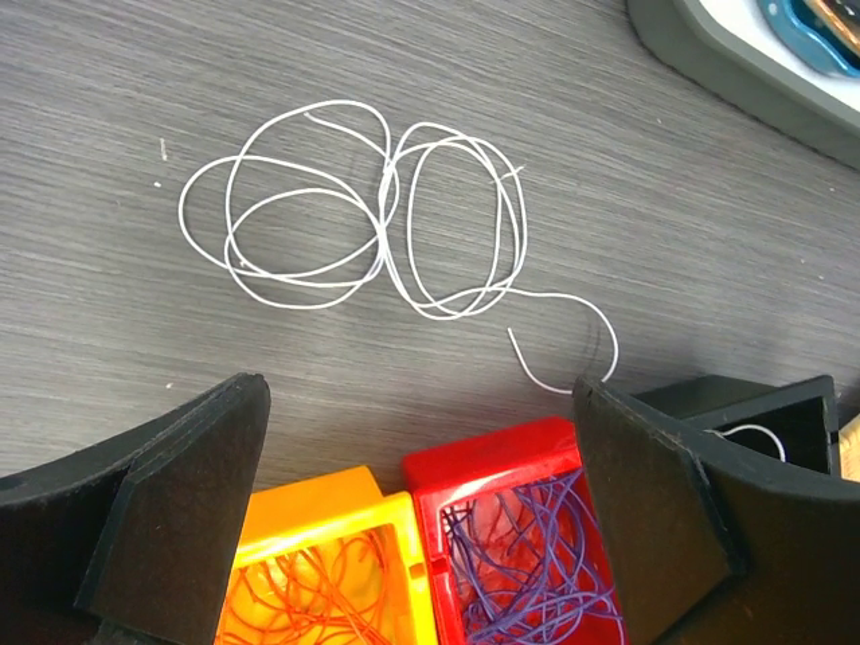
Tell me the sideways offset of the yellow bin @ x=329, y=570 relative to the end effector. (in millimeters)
Left 53 mm
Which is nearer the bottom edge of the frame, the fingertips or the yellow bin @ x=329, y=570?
The yellow bin @ x=329, y=570
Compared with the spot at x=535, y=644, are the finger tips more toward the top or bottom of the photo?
Top
